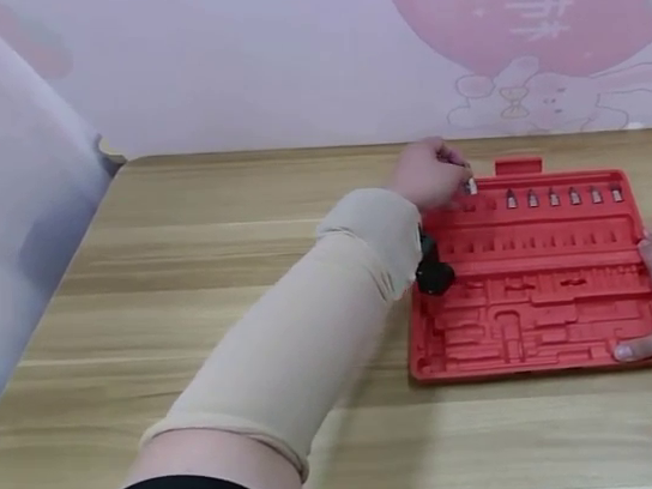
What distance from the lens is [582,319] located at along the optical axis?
477 millimetres

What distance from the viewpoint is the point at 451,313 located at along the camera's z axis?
509mm

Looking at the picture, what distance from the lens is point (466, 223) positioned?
1.887 ft

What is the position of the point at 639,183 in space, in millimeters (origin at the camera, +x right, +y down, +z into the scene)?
(320, -72, 550)

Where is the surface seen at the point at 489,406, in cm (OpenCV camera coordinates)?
(12.9, 14.8, 45.9)

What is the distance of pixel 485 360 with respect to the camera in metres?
0.472

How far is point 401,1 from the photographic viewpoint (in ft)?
1.679

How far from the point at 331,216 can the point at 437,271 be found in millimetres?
103

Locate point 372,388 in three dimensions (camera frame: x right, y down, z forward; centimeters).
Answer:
(3.8, 13.5, 50.1)

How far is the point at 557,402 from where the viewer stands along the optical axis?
443 millimetres

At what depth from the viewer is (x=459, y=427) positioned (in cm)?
45.5

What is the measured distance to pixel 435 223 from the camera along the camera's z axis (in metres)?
0.589

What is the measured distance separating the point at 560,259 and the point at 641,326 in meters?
0.103

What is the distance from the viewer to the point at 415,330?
509mm

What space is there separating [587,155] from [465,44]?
0.196 m
